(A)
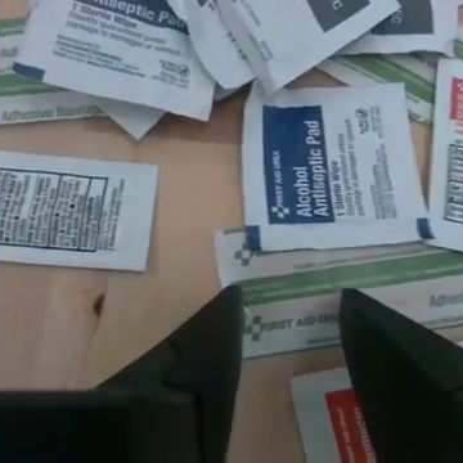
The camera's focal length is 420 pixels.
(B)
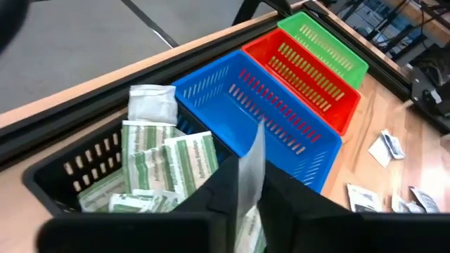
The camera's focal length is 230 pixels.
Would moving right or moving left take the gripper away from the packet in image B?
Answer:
right
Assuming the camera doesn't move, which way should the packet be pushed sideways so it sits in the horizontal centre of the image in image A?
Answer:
left
